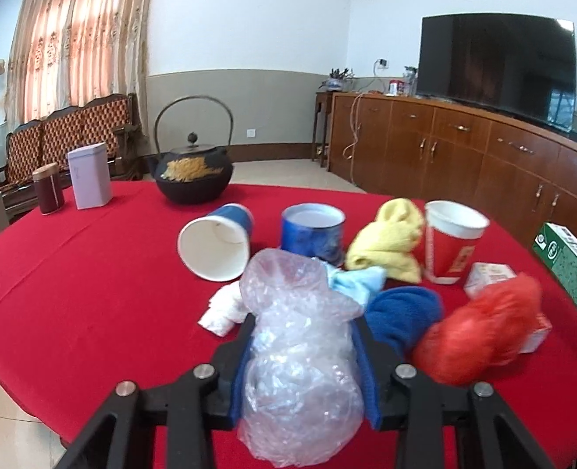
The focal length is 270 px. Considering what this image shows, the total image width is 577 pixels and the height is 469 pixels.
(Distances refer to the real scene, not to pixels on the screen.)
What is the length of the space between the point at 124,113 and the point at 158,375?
99.22 inches

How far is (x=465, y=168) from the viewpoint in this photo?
1.125 metres

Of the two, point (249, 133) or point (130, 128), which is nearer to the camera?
point (130, 128)

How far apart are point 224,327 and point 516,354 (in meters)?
0.235

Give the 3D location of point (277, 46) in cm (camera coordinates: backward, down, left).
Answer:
(-222.1, -190.6, 13.8)

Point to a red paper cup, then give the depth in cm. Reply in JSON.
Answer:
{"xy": [452, 243], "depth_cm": 24.0}

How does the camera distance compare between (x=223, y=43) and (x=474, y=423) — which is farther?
(x=223, y=43)

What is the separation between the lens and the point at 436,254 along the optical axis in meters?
0.257

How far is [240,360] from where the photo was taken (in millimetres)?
79

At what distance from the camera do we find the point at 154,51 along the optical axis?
185.9cm

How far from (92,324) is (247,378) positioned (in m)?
0.214

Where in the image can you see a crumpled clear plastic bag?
(298, 349)

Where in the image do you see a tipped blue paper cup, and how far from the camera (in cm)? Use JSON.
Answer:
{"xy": [219, 241], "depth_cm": 25.6}

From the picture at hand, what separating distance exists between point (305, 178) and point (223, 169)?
1829 millimetres

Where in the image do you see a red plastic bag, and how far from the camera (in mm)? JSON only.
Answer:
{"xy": [482, 327], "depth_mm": 139}

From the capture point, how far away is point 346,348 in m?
0.093

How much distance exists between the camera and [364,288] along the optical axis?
218 millimetres

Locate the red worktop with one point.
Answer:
(70, 287)

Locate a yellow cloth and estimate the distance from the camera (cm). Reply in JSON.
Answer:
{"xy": [388, 239], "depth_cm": 25.5}

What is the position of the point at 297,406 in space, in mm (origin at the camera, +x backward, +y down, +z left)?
(-71, 54, -2)

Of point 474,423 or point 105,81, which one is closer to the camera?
point 474,423

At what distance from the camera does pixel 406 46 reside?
171.3 centimetres

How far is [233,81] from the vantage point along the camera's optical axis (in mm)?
2251
